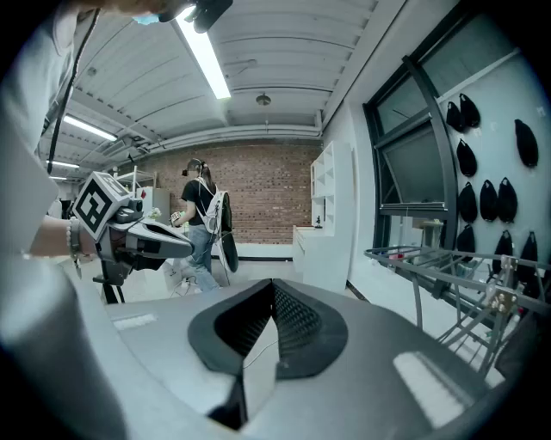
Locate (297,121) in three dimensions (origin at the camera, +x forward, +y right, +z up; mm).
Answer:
(2318, 525, 1903)

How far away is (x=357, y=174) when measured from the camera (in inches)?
53.97

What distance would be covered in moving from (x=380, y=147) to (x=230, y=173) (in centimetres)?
249.6

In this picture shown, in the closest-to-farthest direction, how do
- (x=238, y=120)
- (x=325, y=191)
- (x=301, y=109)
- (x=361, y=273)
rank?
(x=361, y=273), (x=325, y=191), (x=301, y=109), (x=238, y=120)

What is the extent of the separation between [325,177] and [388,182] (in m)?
0.823

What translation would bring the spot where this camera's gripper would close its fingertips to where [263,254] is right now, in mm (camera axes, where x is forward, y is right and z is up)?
(2400, -167, -747)

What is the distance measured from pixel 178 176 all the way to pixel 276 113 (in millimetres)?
2434

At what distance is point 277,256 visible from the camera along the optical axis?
8.206 ft

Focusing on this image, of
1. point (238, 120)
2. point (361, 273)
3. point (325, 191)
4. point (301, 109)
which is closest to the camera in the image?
point (361, 273)

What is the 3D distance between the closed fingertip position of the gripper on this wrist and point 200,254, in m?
1.326

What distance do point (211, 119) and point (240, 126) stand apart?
0.742 meters

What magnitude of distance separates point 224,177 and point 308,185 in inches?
65.95

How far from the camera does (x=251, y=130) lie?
2.106 metres

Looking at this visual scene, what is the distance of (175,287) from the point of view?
140.4cm

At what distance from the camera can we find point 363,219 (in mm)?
1378

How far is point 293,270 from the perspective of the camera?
2113 mm

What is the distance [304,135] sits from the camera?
7.220ft

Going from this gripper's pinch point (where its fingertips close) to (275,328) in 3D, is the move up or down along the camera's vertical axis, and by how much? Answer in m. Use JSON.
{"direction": "down", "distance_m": 0.991}

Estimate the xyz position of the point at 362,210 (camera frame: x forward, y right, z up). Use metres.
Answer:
(1.374, 1.073, 0.051)

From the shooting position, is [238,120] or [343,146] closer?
[343,146]

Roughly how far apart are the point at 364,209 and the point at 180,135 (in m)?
3.888

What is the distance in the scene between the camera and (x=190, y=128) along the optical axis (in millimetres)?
2285

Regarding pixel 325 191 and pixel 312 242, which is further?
pixel 325 191

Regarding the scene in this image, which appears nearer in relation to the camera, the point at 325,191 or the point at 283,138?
the point at 325,191

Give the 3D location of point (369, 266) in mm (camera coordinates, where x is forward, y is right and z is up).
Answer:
(1290, 1175, -631)

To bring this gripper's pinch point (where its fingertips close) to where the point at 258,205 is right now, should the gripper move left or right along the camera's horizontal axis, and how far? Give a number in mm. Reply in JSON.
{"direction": "left", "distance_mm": 246}

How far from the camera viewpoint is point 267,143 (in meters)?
2.431
